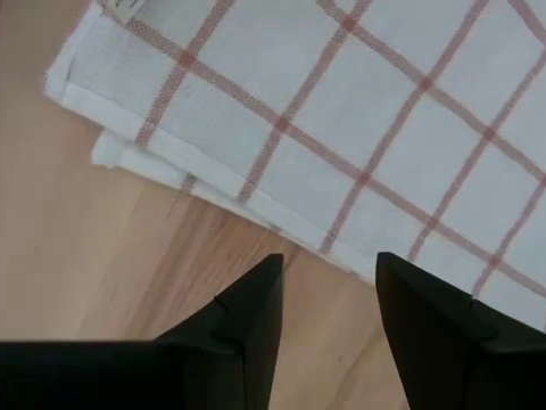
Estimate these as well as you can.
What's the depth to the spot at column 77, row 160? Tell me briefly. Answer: Maybe 19.8 centimeters.
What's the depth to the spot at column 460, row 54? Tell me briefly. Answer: Maybe 21.5 centimeters.
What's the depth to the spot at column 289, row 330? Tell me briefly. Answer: Maybe 23.4 centimeters.
